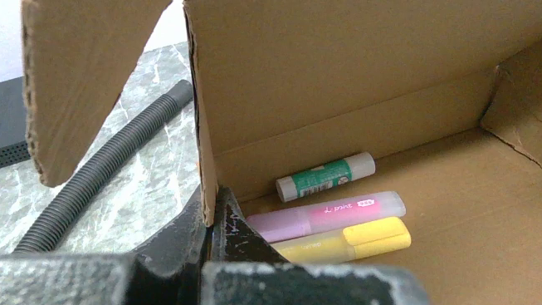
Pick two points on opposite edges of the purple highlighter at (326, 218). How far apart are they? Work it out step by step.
Real size ≈ 2.0 cm
Opposite edges: (324, 203), (329, 230)
Apparent size = √((329 - 324)² + (230 - 203)²) = 27 px
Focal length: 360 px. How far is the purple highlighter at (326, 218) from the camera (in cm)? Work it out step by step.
Distance from the camera = focal length · real size / apparent size = 360 · 2.0 / 27 = 26.7 cm
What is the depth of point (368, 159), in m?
0.29
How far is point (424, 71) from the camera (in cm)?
22.0
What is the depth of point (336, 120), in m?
0.25
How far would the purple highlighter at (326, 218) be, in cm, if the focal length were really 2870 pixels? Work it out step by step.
Distance from the camera = focal length · real size / apparent size = 2870 · 2.0 / 27 = 212.6 cm
